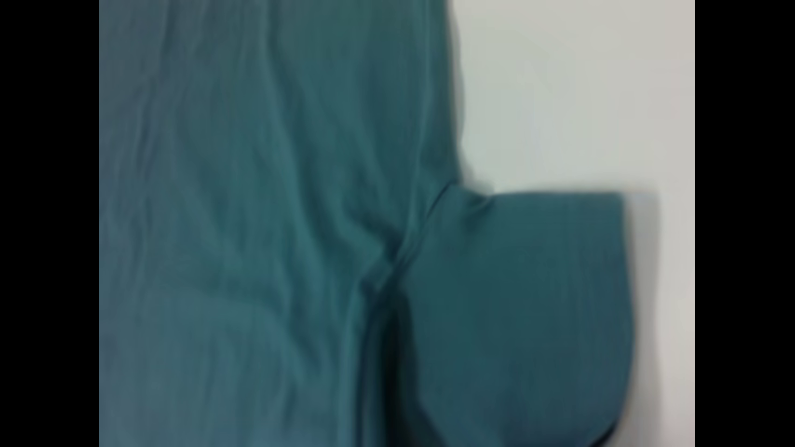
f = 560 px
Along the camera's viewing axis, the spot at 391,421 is 23.8 cm out.
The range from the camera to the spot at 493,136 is 25.9 cm.
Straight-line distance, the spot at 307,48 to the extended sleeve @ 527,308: 22.8 cm.
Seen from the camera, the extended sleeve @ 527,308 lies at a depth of 22.3 cm.
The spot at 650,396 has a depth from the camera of 19.2 cm.
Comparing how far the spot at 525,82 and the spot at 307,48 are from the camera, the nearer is the spot at 525,82.
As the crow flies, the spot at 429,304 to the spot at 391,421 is 5.1 cm.
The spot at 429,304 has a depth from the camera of 24.7 cm.
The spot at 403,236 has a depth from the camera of 26.6 cm.
